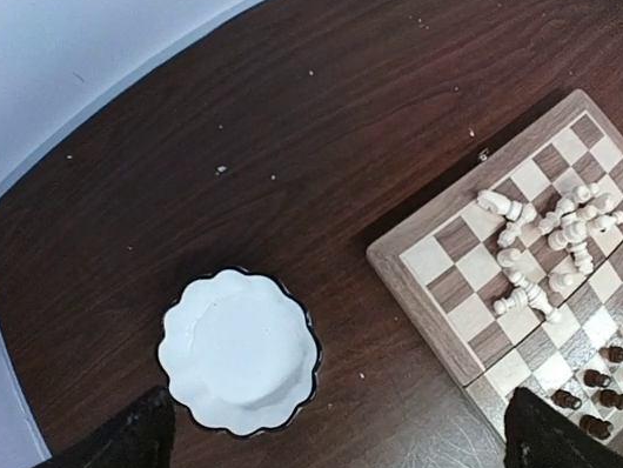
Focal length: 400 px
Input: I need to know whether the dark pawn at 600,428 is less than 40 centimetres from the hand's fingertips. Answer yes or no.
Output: Yes
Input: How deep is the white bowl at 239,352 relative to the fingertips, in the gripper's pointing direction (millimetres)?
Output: 184 millimetres in the pointing direction.
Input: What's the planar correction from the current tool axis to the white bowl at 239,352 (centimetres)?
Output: Go 9 centimetres left and 16 centimetres down.
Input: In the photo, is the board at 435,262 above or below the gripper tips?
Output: In the photo, the board at 435,262 is above the gripper tips.
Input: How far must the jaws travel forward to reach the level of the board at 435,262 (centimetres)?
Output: 21 centimetres from the fingertips.
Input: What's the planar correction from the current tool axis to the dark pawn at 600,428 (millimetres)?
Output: Shift 211 millimetres right and 174 millimetres down.
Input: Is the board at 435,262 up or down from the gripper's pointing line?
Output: The gripper should go down.
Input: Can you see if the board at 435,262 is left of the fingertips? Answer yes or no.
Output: No
